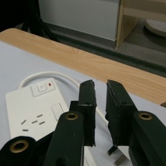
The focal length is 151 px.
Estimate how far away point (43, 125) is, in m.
0.205
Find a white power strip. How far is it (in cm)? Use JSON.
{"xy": [34, 110], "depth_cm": 22.2}
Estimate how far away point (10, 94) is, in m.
0.247
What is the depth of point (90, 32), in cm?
153.7
